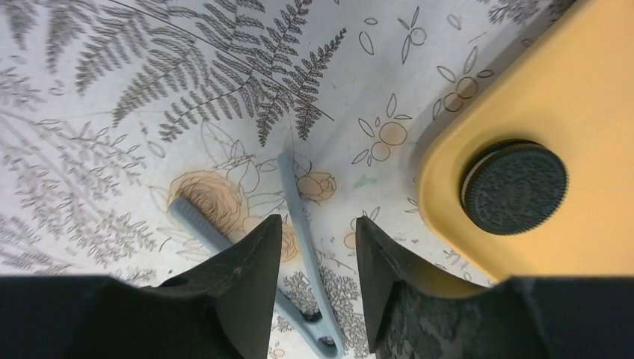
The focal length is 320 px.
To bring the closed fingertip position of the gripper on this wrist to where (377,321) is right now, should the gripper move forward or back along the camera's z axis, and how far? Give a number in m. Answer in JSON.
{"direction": "back", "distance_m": 0.057}

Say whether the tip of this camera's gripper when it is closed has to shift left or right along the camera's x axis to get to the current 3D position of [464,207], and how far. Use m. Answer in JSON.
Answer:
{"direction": "right", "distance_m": 0.071}

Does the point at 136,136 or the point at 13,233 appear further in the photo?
the point at 13,233

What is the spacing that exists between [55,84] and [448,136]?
0.552ft

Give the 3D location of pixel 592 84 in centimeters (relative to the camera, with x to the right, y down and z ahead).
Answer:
(11.6, -4.2, 13.7)

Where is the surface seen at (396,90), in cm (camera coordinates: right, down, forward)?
(3.3, -4.0, 14.0)

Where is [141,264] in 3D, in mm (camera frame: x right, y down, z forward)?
(-100, 46, 180)

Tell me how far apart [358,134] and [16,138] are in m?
0.16

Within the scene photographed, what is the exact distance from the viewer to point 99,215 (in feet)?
0.55

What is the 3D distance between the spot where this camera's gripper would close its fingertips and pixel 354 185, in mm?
27

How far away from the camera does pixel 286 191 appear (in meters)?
0.16

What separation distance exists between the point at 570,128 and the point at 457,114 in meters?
0.05

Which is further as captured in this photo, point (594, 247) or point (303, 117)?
point (594, 247)

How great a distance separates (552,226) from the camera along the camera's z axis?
0.17 m

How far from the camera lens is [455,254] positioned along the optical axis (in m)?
0.18

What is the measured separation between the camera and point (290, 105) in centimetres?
14.3

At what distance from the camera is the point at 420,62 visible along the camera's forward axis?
0.14 m

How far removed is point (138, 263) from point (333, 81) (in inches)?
5.73

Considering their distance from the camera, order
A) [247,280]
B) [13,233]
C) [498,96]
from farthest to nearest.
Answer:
1. [13,233]
2. [498,96]
3. [247,280]

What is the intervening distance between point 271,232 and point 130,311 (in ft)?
0.27

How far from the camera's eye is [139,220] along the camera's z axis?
16.8 centimetres

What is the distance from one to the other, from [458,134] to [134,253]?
7.01 inches

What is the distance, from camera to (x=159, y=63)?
5.29 inches

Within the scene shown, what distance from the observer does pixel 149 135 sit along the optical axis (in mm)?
148

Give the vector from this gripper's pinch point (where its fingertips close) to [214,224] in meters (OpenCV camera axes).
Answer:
(-0.055, 0.003, 0.020)

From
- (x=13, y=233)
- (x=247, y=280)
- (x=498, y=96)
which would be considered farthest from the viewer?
(x=13, y=233)
